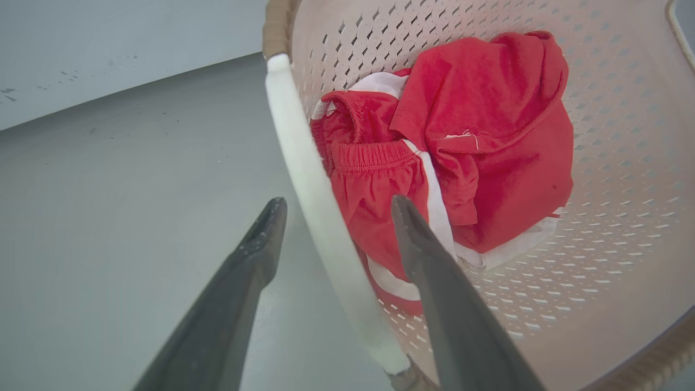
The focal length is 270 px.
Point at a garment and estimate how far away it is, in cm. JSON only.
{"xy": [445, 133], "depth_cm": 22.3}
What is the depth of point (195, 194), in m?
0.246
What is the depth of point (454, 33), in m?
0.238
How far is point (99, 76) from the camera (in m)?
0.201
